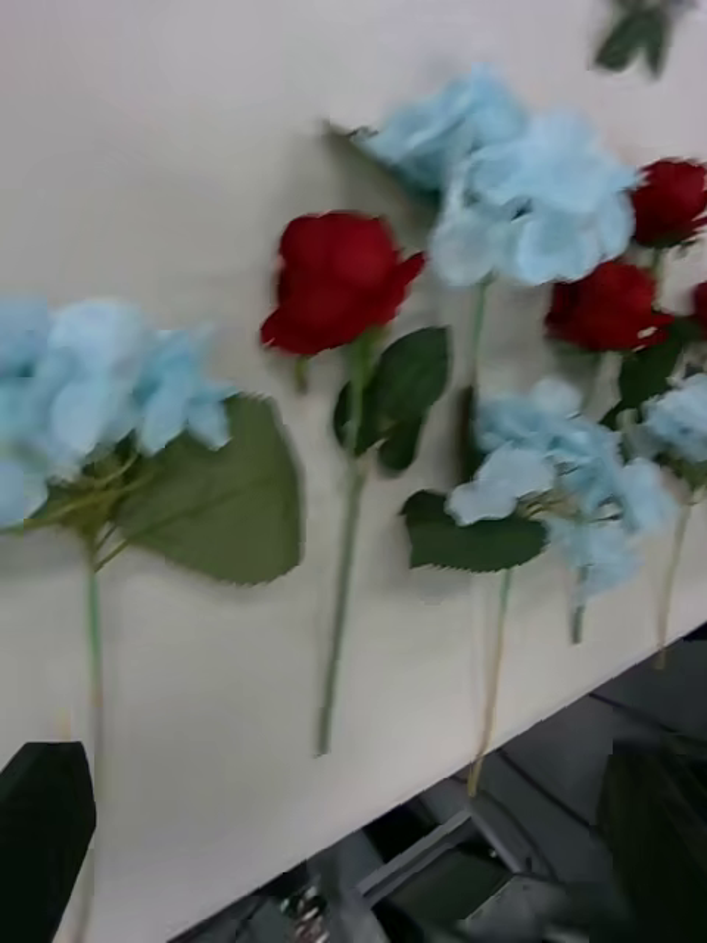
1. ok so the stem seen at (489, 718) and the red flower seen at (330, 280), which one is further away from the camera in this shot
the stem
2. If I'm looking through this camera, how far away is the red bloom seen at (614, 305)?
around 0.415 m
3. Estimate the distance between the camera and the leaf seen at (243, 512).
around 0.280 m
4. What's the red flower seen at (330, 280)'s width?
around 0.066 m
